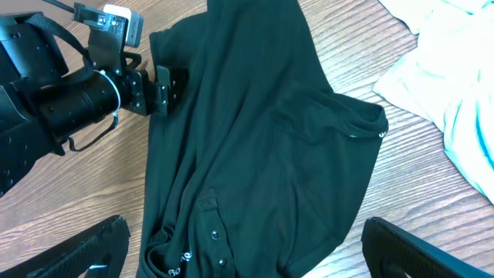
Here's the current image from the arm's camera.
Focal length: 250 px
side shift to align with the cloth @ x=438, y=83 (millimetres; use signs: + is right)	231
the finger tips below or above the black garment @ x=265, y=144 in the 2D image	below
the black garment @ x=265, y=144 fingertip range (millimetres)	247
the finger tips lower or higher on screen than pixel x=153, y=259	higher
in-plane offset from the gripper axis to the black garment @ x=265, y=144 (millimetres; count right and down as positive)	[26, 77]
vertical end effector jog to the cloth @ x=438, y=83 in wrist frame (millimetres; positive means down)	-7
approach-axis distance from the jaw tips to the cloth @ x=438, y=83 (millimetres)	228
